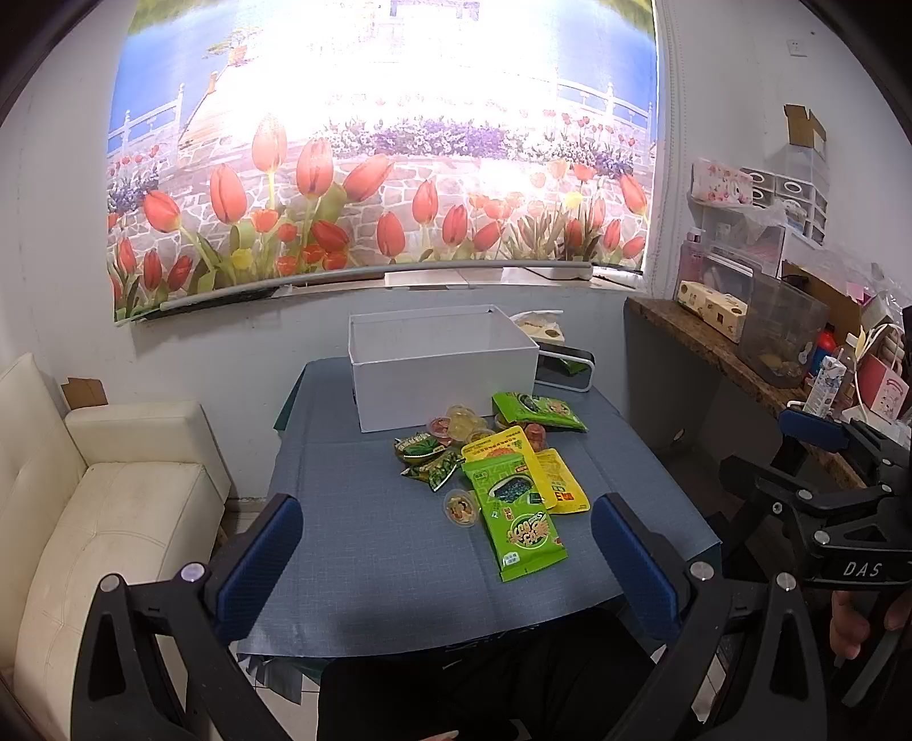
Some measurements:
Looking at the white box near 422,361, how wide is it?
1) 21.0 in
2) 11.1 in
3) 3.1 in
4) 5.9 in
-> 2)
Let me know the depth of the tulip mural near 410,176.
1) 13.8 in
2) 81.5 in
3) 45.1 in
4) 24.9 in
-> 4)
